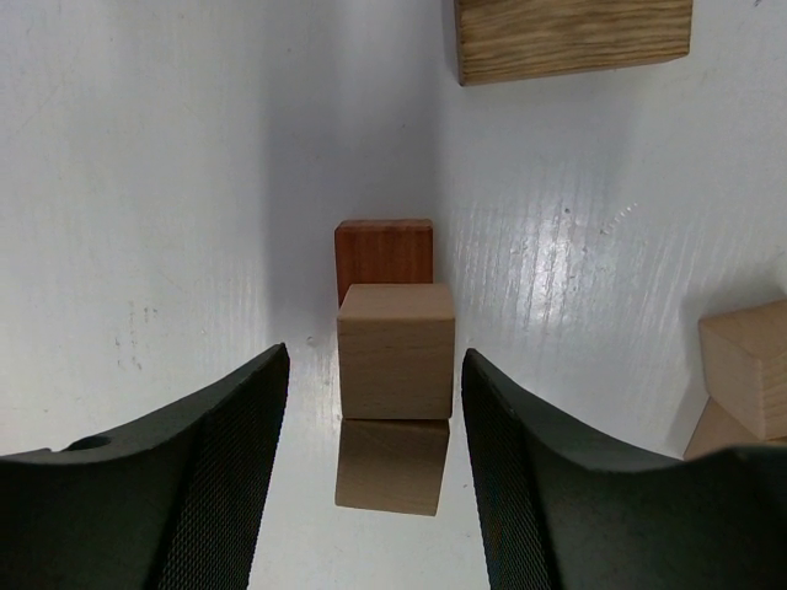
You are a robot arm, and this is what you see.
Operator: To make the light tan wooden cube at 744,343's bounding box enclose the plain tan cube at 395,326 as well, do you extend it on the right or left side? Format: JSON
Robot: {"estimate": "left"}
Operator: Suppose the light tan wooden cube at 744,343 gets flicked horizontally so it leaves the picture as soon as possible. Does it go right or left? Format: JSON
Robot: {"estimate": "right"}
